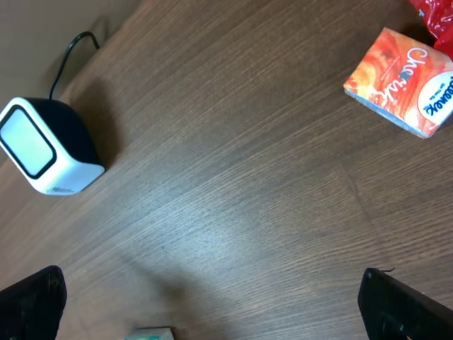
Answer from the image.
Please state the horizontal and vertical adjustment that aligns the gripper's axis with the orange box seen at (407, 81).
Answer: right: 13.8 centimetres, up: 3.8 centimetres
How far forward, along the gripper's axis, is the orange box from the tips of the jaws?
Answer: 15.2 centimetres
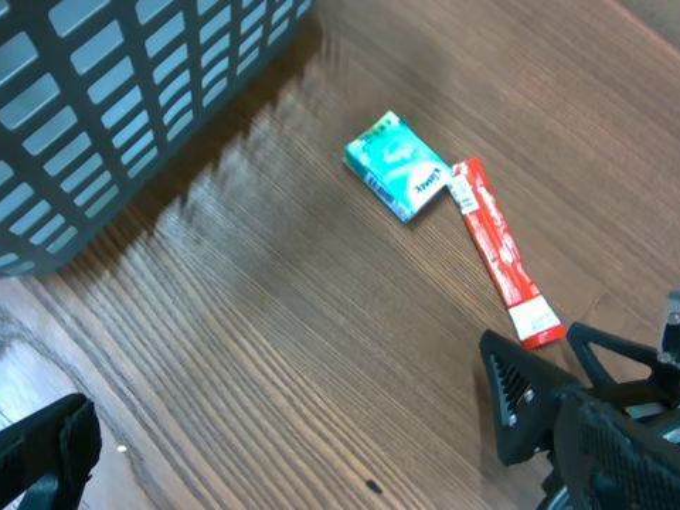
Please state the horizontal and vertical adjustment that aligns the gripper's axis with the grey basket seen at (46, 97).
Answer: left: 11.3 centimetres, up: 4.9 centimetres
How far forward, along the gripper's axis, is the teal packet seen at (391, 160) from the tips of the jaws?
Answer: 27.6 centimetres
